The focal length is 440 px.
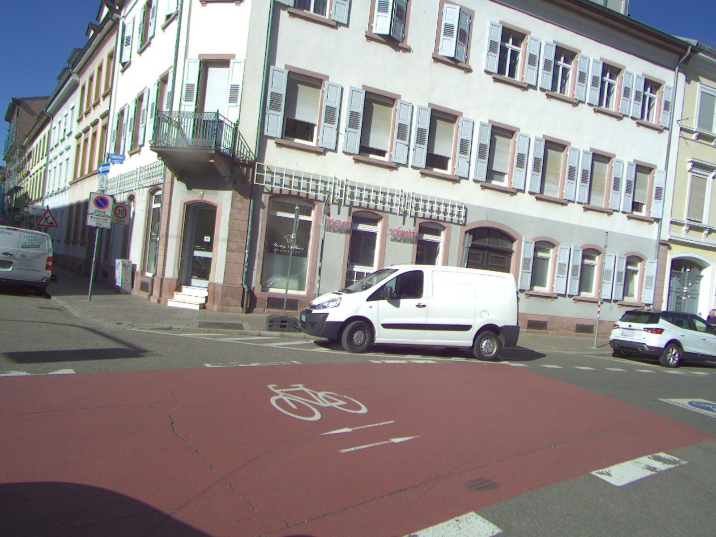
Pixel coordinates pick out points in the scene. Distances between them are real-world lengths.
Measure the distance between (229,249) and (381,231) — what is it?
4.75 m

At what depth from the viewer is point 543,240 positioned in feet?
53.7

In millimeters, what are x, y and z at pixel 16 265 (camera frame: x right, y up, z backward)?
(-9663, 80, -13031)

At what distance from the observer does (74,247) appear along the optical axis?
25.2 m

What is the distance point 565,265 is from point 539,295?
1.62m

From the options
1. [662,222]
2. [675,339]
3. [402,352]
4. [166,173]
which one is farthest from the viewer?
[662,222]

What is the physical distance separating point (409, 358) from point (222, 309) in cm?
632

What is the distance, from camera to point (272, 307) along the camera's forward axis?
13.5 meters

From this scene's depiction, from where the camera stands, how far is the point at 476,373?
26.0ft

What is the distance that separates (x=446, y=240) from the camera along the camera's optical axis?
597 inches

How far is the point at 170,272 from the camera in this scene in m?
13.5

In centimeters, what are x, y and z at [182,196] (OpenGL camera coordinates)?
(-516, 203, -1340)

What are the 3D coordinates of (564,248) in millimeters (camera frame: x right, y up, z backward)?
(7940, 746, -16594)

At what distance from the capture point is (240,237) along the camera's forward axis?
13000 millimetres

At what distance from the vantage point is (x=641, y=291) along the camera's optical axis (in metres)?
18.0

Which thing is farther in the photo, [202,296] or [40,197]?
[40,197]

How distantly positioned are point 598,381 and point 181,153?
11529mm

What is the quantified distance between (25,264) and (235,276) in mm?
5977

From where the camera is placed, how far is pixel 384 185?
14.4 meters

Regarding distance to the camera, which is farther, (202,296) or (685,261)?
(685,261)

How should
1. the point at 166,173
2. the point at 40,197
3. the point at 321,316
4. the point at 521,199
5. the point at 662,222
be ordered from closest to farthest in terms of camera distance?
1. the point at 321,316
2. the point at 166,173
3. the point at 521,199
4. the point at 662,222
5. the point at 40,197

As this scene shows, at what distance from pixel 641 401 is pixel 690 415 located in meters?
0.78

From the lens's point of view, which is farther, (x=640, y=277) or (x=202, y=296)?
(x=640, y=277)
